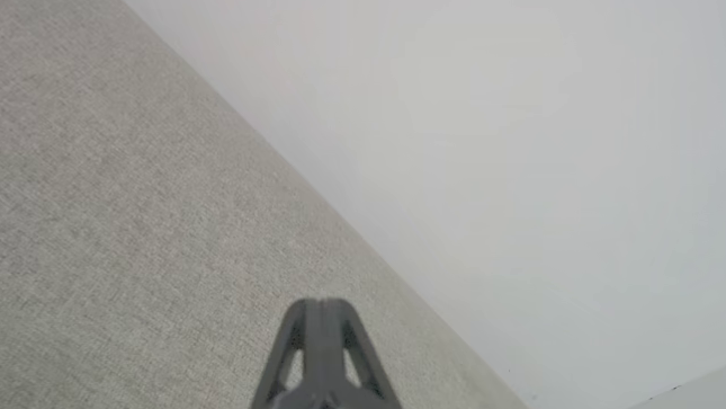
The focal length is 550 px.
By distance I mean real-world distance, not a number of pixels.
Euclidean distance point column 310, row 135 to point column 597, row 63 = 30 cm.
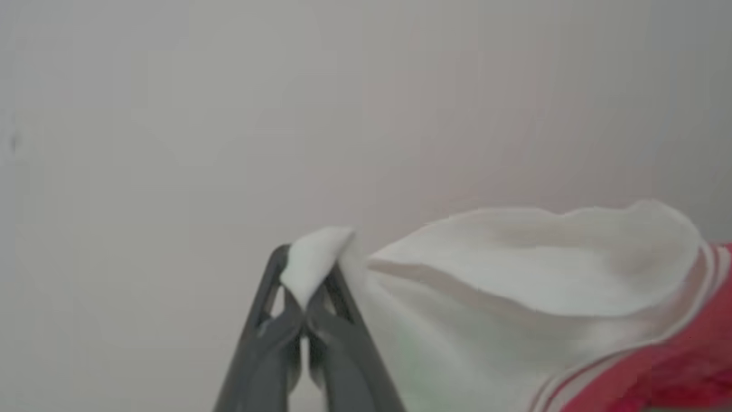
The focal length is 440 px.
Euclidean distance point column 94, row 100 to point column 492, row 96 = 33 cm.
